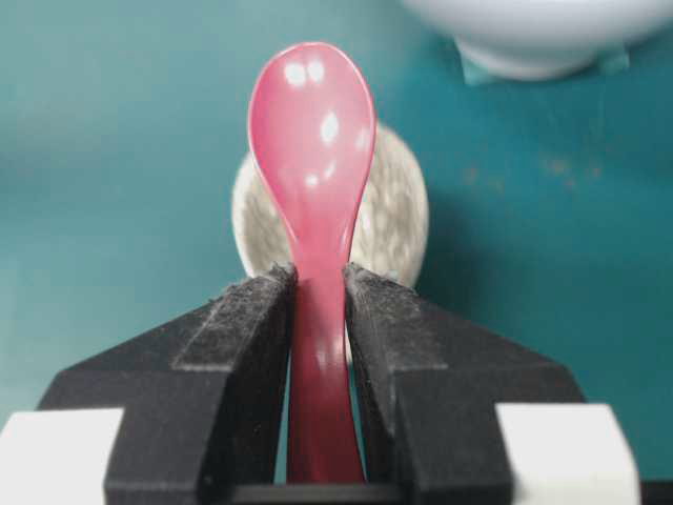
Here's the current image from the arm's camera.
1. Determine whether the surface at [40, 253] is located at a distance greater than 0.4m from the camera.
no
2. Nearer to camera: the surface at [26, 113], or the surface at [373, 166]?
surface at [373, 166]
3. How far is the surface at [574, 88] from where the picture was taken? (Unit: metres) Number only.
0.271
